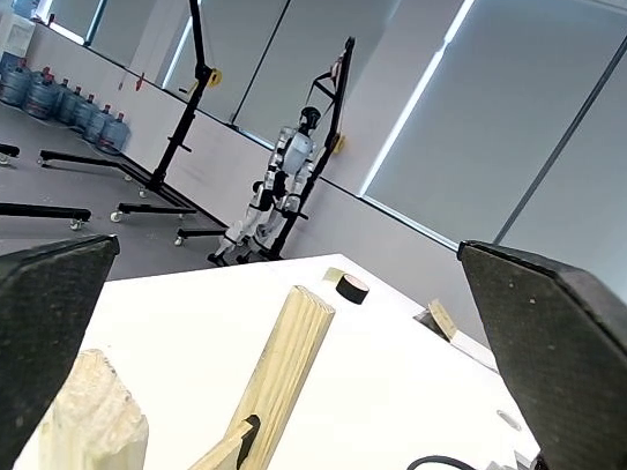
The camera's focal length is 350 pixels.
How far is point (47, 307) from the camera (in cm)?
6.9
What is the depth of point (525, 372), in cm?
6.9
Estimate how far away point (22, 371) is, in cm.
6.3
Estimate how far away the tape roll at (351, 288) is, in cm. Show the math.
Physical size ≈ 8.7 cm
Edge pixels: (339, 280), (364, 297)
Size in pixels = √((364 − 339)² + (297 − 280)²) = 30 px
Distance from the camera = focal length × physical size / size in pixels = 350 × 8.7 / 30 = 101.5 cm
